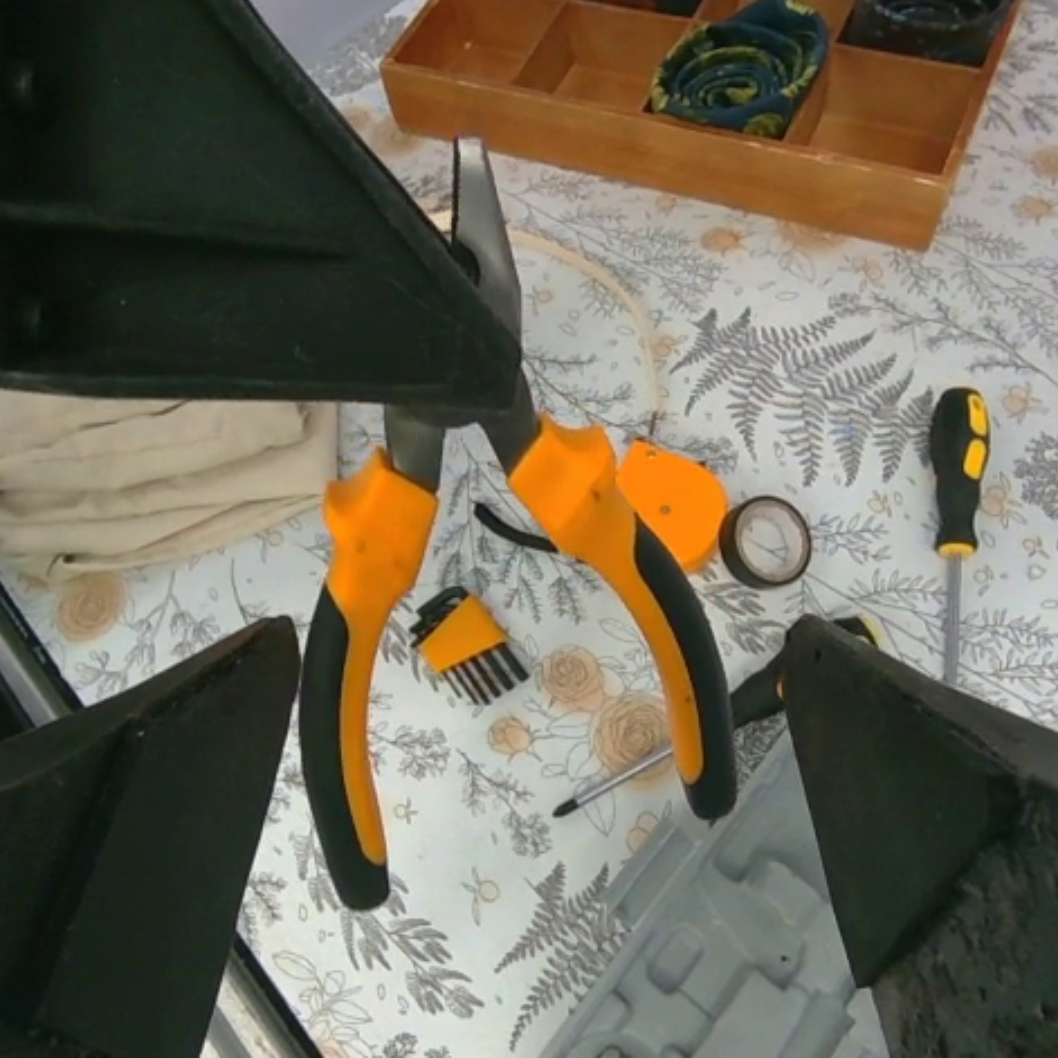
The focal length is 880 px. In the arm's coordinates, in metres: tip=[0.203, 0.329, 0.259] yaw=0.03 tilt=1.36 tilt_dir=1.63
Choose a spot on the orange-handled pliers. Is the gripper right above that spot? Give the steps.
Orange-handled pliers: at (378, 569)
Where the gripper would land: (629, 850)
Gap right in the picture ≈ -0.030 m
Gap up in the picture ≈ 0.016 m
Picture right, in the arm's axes = (cos(yaw), sin(yaw)) = (cos(0.03), sin(0.03)) = (1.000, 0.030)
Picture up, in the arm's axes = (-sin(yaw), cos(yaw)) = (-0.030, 1.000)
Move = gap right × picture right + gap up × picture up = -0.030 × (1.000, 0.030) + 0.016 × (-0.030, 1.000) = (-0.030, 0.015) m
Goal = tip + move = (0.203, 0.329) + (-0.030, 0.015) = (0.173, 0.344) m
Length of the move = √((-0.030)² + 0.015²) = 0.034 m
Lined up (within 0.02 m)? 0.034 ≥ 0.02, so no
